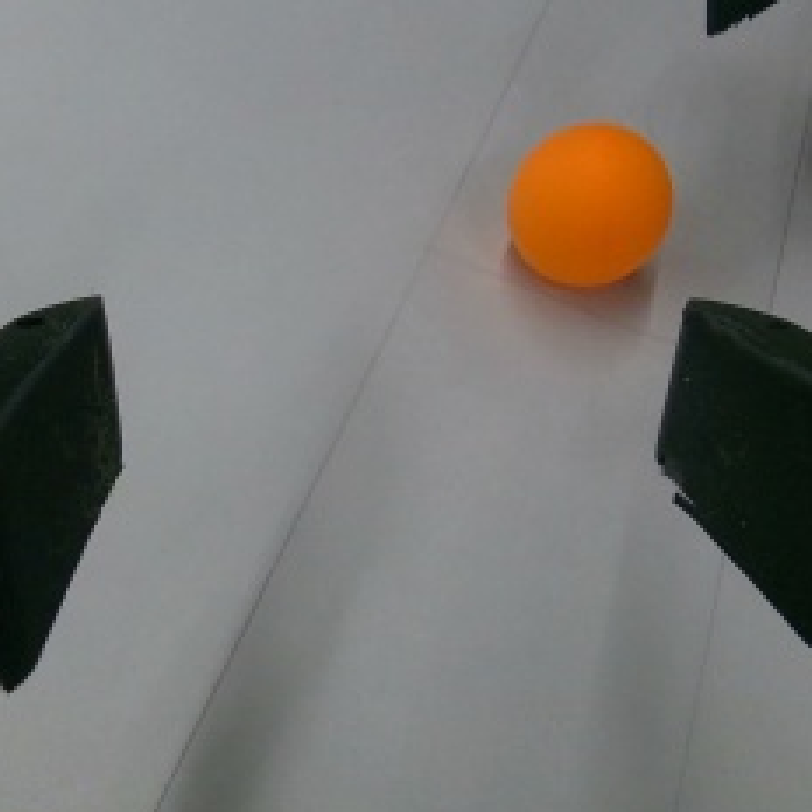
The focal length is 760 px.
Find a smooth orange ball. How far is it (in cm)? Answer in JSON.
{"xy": [593, 183], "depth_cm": 17.7}
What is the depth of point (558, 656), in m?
0.160
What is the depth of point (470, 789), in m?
0.147
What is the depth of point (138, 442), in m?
0.176
